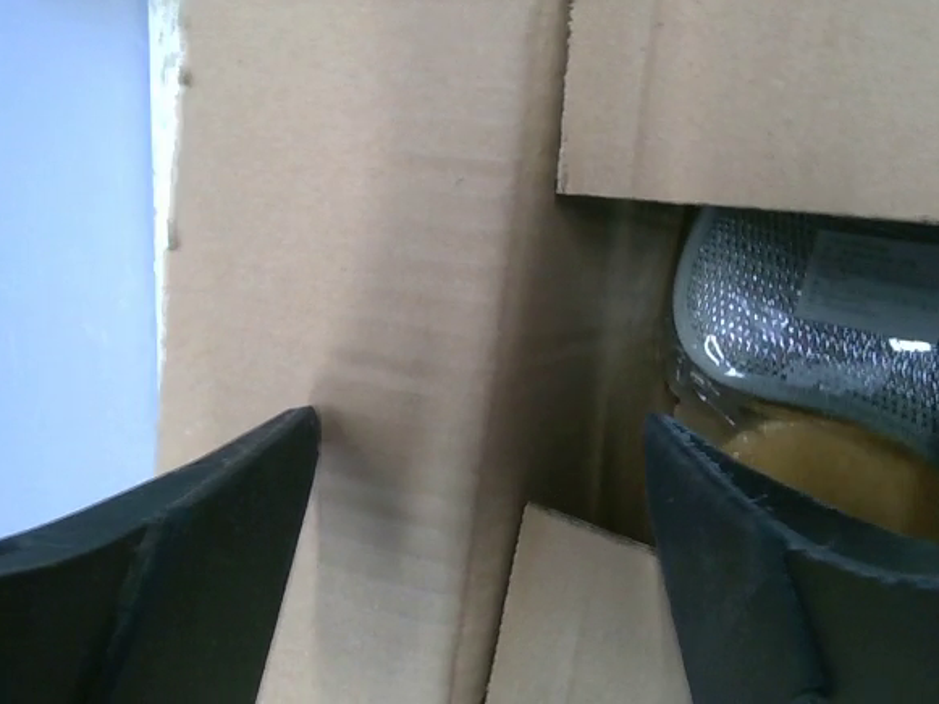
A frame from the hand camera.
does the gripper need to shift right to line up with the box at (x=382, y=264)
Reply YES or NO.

NO

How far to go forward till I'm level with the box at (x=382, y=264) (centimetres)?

2.3 cm

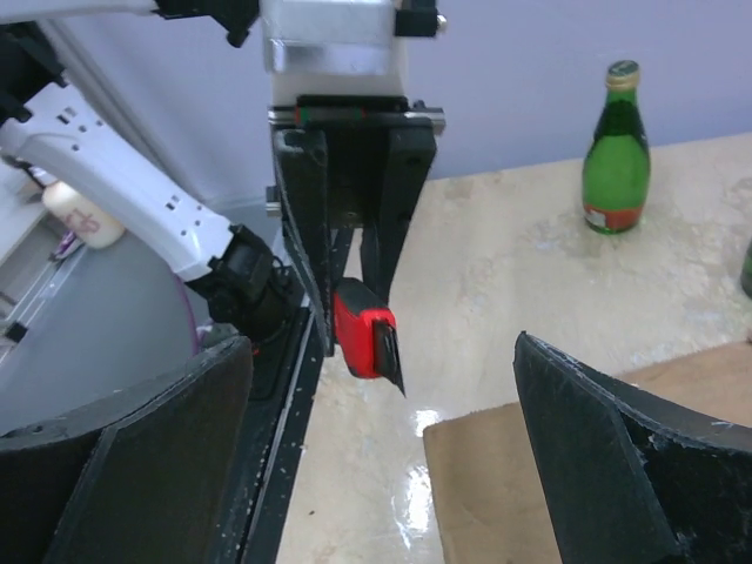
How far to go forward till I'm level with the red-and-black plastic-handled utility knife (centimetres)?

1.7 cm

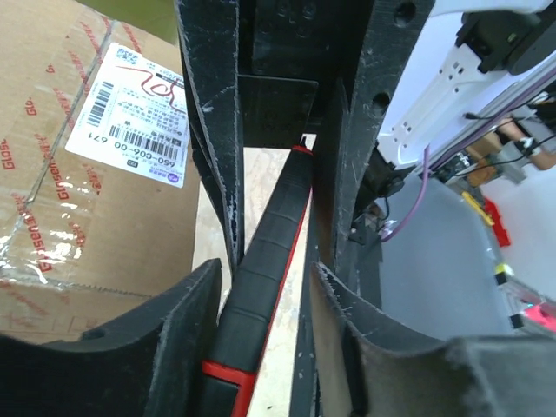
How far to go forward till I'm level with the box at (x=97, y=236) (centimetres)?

3.3 cm

